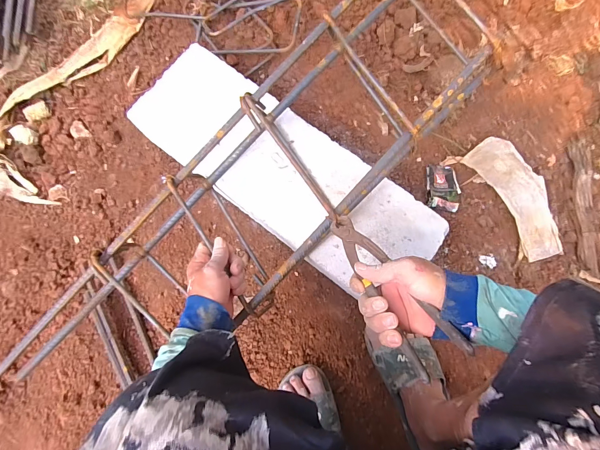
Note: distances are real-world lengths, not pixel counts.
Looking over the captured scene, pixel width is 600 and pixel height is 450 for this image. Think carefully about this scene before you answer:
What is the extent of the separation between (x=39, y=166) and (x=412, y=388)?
38.11 inches

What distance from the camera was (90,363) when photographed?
0.667 meters

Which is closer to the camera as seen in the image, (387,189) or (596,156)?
(387,189)

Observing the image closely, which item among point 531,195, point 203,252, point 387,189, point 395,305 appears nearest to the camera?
point 395,305

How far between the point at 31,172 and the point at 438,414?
1017 millimetres

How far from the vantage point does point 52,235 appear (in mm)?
777

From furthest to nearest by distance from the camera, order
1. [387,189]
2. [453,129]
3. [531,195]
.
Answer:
[453,129], [531,195], [387,189]

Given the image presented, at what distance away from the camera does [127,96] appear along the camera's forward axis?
32.55 inches

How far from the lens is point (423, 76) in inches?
30.42

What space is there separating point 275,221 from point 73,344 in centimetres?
53.6

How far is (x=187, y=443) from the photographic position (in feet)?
0.581

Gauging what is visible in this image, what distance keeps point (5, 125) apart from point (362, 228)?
35.97 inches

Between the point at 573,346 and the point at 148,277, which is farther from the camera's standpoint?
the point at 148,277

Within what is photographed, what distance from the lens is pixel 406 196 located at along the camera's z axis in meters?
0.565

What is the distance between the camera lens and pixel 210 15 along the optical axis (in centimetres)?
72.1

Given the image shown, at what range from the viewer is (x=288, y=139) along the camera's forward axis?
585 mm

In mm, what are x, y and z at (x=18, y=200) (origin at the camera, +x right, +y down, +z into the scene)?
(-715, -61, 818)

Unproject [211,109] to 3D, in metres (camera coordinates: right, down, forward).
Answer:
(-0.176, -0.230, 0.643)

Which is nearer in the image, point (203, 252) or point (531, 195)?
point (203, 252)

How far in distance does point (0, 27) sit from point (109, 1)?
27.5 cm

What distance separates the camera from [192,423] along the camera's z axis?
7.27 inches

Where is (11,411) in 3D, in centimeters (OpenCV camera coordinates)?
(-62.4, 40.4, 69.2)

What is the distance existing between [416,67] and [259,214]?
0.528m
